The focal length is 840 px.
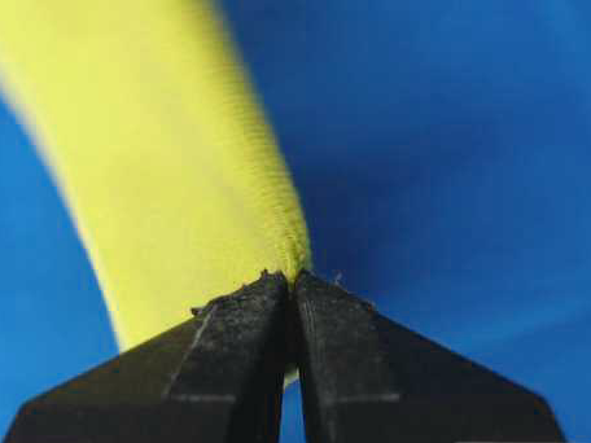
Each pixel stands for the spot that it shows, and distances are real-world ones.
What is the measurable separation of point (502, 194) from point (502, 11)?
0.277 ft

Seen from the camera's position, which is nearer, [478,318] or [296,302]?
[296,302]

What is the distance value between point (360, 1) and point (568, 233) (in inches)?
5.38

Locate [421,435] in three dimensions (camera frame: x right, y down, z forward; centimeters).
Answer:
(1.2, 2.1, 8.0)

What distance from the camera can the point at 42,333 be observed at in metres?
0.337

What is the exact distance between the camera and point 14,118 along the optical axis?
1.243 ft

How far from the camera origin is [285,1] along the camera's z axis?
1.250 ft

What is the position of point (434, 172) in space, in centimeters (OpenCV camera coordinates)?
(5.7, -2.0, 34.3)

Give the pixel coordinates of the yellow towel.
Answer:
(139, 119)

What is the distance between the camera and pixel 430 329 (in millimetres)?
322

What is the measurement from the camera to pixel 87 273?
341 millimetres

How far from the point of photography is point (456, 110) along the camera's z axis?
1.152ft

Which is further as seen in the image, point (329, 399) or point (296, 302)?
point (296, 302)

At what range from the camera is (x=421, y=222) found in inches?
13.24

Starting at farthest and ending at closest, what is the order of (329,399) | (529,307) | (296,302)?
(529,307), (296,302), (329,399)

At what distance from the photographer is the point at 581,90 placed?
346 millimetres

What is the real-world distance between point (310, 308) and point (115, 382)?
0.140 ft

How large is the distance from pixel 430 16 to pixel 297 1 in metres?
0.060
